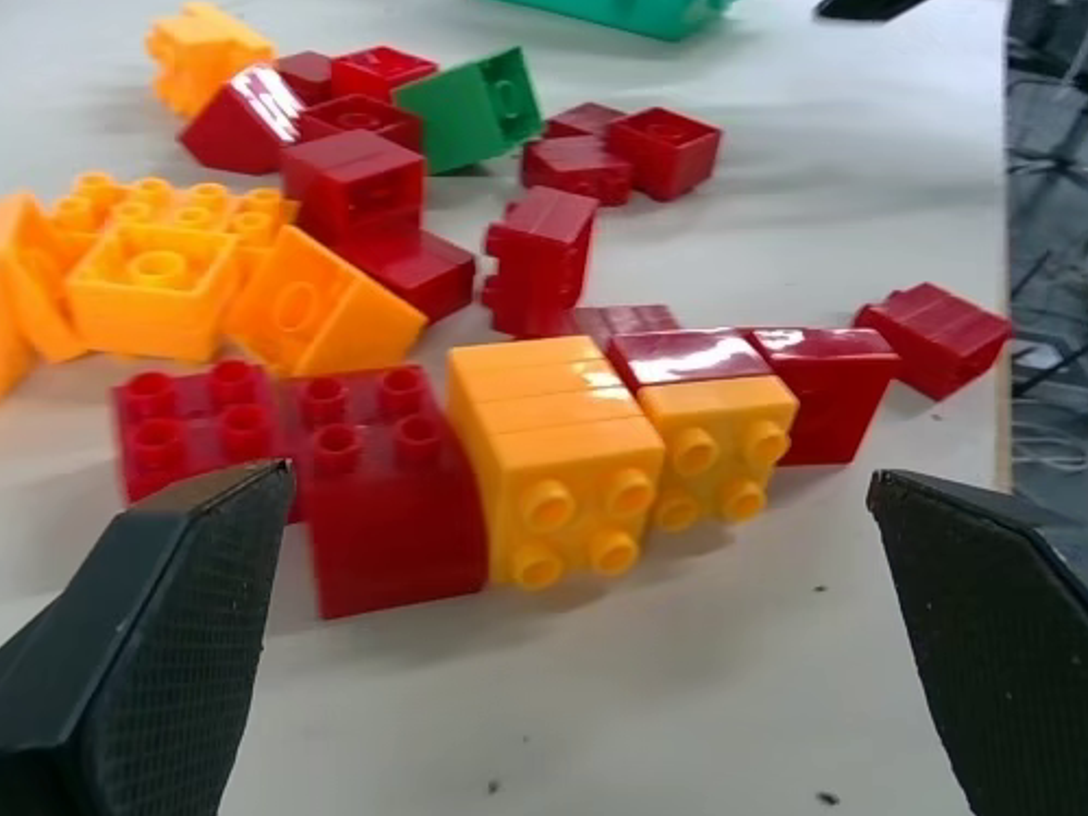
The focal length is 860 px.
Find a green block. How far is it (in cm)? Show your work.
Pixel: (476, 110)
Edges: (423, 128), (532, 94)
Size in pixels = √((532 - 423)² + (128 - 94)²) = 114 px
True size ≈ 4.0 cm
Depth = focal length · true size / size in pixels = 860 · 4.0 / 114 = 30.2 cm
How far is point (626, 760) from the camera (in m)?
0.140
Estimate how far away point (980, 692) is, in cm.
8.1
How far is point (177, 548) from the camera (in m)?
0.071
